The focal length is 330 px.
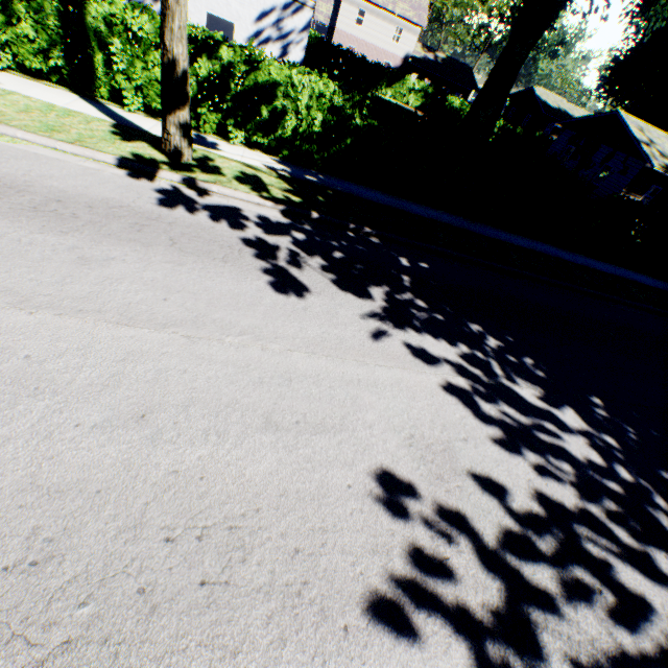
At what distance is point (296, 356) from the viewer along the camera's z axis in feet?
14.9

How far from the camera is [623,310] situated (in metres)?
10.4

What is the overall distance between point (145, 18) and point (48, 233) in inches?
262

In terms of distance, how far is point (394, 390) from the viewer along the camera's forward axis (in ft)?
15.3

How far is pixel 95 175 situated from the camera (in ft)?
20.4

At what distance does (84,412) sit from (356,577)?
2.92 m

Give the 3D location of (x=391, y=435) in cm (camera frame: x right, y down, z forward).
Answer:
(71, 125, 411)

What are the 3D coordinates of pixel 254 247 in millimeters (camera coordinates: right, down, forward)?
(-1475, -1591, 6172)

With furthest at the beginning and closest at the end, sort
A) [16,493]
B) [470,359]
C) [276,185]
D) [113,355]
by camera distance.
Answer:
[276,185], [470,359], [113,355], [16,493]

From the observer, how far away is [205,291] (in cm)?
489

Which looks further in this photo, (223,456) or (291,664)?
(223,456)

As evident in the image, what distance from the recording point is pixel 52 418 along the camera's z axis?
9.98 feet

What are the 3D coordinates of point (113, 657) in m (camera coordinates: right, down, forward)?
(-1.43, 2.09, 2.16)

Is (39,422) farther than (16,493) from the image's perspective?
Yes

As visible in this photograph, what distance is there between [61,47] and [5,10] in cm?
119

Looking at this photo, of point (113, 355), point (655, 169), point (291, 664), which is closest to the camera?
point (291, 664)

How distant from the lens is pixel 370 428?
4086mm

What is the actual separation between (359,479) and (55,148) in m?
8.11

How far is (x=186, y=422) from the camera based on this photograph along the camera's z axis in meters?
3.41

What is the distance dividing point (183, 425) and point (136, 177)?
572cm

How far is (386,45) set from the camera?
4241cm

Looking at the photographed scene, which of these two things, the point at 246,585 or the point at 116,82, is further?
the point at 116,82

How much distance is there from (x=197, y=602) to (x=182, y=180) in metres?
7.26
